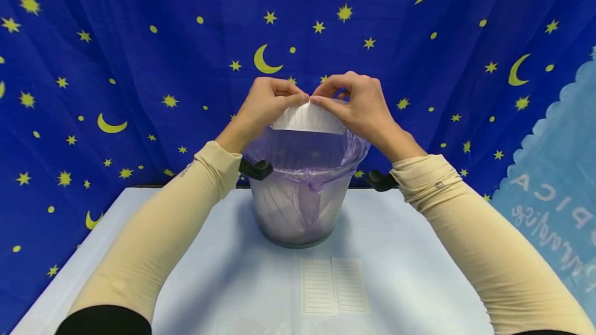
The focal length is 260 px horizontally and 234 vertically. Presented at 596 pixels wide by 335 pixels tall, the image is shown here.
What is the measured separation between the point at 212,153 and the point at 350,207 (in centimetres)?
55.2

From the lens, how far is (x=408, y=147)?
1.168 feet

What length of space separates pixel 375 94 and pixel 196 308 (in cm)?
54.2

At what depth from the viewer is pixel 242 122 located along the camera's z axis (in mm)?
378

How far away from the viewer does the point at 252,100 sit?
0.399 metres

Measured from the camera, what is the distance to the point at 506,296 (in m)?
0.265

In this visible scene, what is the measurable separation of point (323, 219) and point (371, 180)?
0.238 meters

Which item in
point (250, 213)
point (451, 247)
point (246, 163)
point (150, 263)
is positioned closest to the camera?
point (150, 263)

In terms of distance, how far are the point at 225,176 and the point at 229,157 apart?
2.9 cm

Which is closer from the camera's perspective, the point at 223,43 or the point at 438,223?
the point at 438,223

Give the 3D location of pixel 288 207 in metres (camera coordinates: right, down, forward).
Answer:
(-0.021, 0.093, 0.551)

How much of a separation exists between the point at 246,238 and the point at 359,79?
489 millimetres

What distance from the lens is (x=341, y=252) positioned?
0.640 meters

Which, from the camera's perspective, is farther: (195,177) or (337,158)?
(337,158)

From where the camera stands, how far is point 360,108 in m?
0.377

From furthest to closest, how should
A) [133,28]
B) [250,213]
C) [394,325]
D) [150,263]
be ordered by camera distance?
[250,213] → [133,28] → [394,325] → [150,263]

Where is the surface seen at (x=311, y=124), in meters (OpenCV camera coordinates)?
(0.022, -0.081, 0.456)

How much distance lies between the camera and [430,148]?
0.848 metres

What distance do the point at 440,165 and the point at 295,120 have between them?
228 mm

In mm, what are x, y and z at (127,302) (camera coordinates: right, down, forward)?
(-167, 147, 245)

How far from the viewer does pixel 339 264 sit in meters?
0.606

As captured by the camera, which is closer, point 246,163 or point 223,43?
point 246,163

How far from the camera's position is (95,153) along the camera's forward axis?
2.264ft
